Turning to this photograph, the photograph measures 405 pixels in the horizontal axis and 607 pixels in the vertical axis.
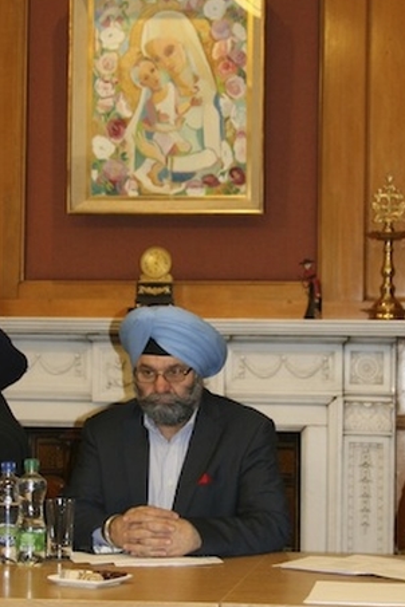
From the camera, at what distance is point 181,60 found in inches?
205

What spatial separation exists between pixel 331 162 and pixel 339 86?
274 millimetres

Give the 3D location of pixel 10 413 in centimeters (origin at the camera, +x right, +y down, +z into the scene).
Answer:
(-49, 28, 369)

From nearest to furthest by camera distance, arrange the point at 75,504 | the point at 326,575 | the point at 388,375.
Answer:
the point at 326,575 < the point at 75,504 < the point at 388,375

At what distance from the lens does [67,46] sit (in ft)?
17.4

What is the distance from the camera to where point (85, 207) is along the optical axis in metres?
5.25

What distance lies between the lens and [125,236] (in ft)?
17.4

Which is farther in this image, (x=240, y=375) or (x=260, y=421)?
(x=240, y=375)

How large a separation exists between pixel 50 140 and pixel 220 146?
0.64 meters

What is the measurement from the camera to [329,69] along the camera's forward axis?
516cm

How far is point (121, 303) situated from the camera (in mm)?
5222

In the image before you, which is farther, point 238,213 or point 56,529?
point 238,213

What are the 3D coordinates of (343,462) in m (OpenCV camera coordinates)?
(0.47, 0.53, 4.82)

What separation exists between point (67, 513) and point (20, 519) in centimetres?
10

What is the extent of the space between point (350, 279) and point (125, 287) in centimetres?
81

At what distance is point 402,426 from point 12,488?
2128 mm

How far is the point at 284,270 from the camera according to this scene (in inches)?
204

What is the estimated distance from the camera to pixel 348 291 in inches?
201

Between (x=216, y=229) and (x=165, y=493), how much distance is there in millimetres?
1697

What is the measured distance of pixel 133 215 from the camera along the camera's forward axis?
526cm

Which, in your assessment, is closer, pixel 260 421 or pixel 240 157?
pixel 260 421

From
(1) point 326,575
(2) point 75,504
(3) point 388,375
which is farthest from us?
(3) point 388,375

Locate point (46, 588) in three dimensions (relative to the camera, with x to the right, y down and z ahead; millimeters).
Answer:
(-292, 535, 2719)
